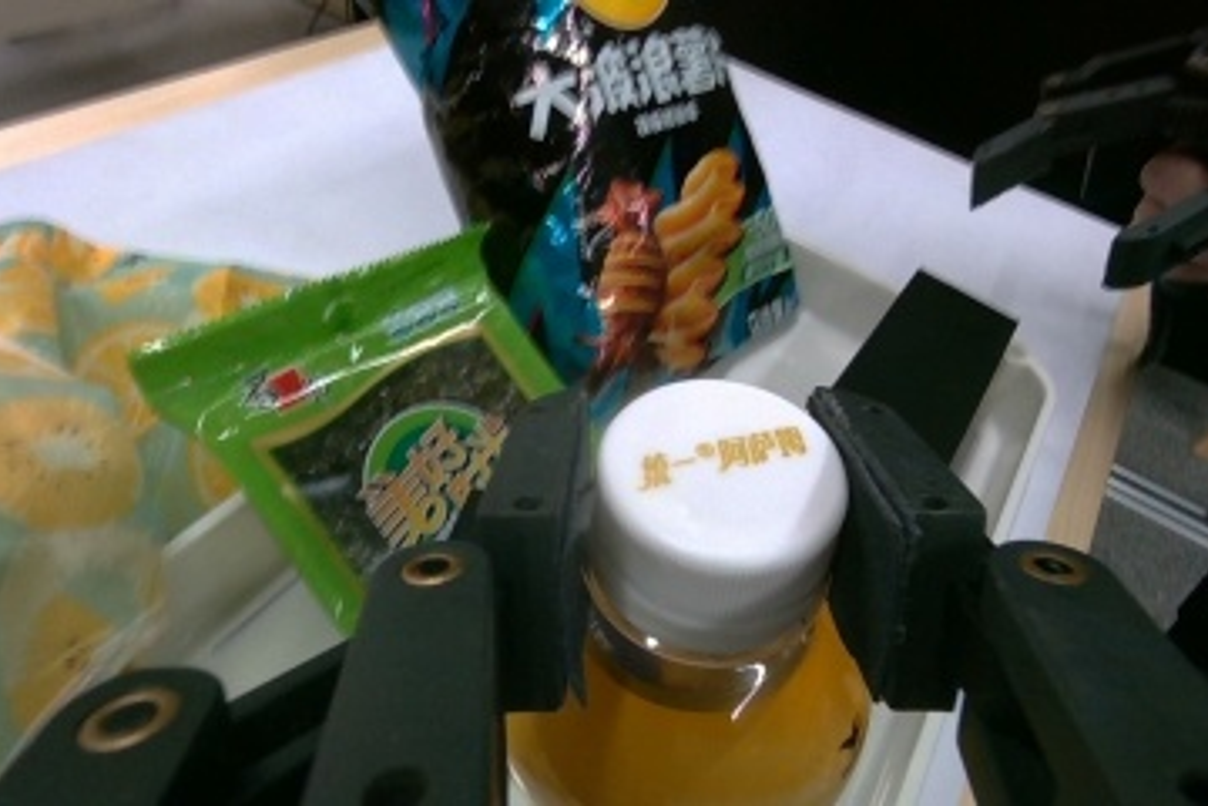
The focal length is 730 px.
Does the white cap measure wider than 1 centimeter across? yes
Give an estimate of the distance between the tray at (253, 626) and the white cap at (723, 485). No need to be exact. approximately 20 centimeters
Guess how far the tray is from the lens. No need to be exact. approximately 23 centimeters
